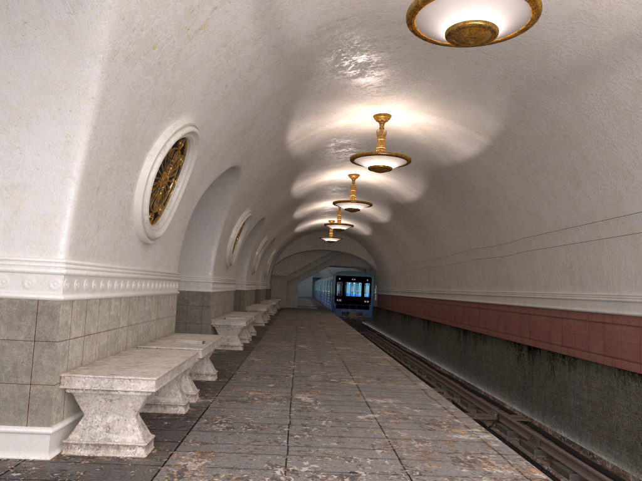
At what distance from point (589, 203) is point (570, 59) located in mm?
2366

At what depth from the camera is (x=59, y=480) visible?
307 cm

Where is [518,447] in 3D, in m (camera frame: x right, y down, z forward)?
(2.87, 3.00, 8.06)

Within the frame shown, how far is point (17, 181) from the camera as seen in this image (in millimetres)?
3529

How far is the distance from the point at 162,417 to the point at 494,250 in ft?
27.7

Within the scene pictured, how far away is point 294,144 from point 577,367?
5.70m

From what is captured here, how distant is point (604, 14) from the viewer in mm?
4978

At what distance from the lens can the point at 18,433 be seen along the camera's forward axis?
134 inches

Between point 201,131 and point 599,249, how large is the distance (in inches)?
214

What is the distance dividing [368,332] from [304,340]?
15.4m

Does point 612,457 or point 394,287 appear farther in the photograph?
point 394,287

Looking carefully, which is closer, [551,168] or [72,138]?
[72,138]

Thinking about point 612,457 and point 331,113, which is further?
point 331,113

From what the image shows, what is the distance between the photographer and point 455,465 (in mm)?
3686

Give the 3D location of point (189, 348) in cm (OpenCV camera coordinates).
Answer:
(-124, 101, 521)

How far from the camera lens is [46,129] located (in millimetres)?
3474

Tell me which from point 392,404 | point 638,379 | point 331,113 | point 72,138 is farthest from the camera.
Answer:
point 331,113

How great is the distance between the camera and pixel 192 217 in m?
9.38

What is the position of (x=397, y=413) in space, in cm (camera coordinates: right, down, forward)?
(71, 161, 515)

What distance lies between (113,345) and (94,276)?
78cm

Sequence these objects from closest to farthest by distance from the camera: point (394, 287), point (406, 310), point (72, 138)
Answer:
point (72, 138) → point (406, 310) → point (394, 287)

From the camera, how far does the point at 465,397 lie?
1116 cm

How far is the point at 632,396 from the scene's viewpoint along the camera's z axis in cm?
690
